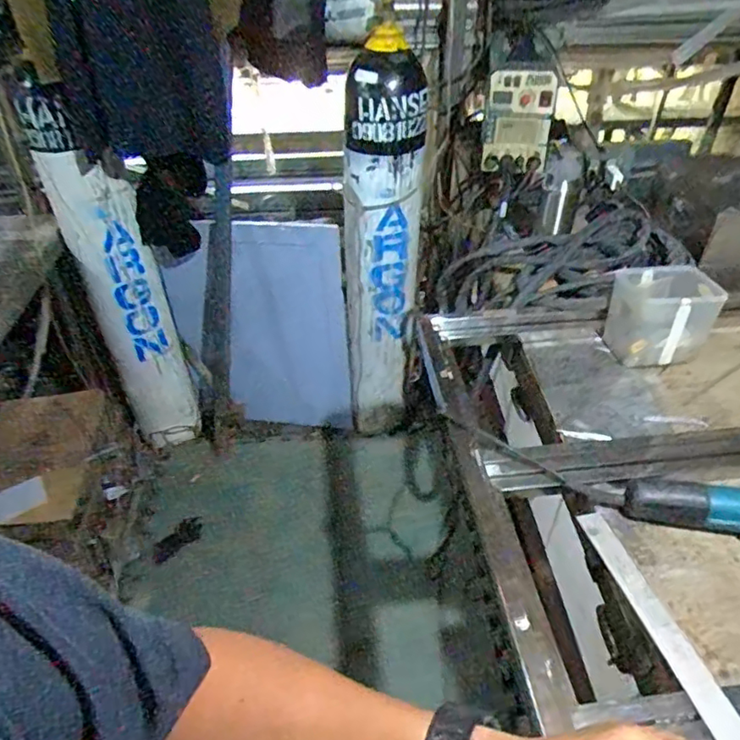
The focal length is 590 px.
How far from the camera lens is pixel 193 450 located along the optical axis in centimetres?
199.2

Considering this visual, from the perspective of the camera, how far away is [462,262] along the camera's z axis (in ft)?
4.612

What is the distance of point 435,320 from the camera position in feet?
3.953

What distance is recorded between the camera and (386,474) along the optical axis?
1935mm

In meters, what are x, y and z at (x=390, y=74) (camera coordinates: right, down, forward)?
(0.048, -0.678, 1.357)

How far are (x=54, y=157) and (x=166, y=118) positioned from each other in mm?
289

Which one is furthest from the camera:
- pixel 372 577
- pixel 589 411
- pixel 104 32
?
pixel 372 577

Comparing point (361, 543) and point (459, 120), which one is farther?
point (361, 543)

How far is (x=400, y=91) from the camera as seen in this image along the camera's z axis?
134.3 centimetres

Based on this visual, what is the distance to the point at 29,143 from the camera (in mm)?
1463

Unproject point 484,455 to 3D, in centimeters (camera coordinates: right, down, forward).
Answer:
(18.2, 13.5, 94.0)

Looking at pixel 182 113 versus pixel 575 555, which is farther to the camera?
pixel 182 113

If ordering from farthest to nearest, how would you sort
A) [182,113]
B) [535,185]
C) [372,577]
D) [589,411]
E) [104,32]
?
[372,577] → [182,113] → [535,185] → [104,32] → [589,411]

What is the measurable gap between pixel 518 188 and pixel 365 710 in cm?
126.9

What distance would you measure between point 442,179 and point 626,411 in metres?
0.956

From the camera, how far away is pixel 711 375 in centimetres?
112.3

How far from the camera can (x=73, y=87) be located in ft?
4.549

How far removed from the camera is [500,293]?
139.2cm

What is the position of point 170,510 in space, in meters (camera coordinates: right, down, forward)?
(-0.639, 0.449, 1.895)

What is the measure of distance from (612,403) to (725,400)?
0.640ft

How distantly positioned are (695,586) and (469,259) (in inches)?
32.80

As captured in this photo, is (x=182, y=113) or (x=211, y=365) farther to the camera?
(x=211, y=365)

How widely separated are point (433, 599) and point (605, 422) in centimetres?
76.7
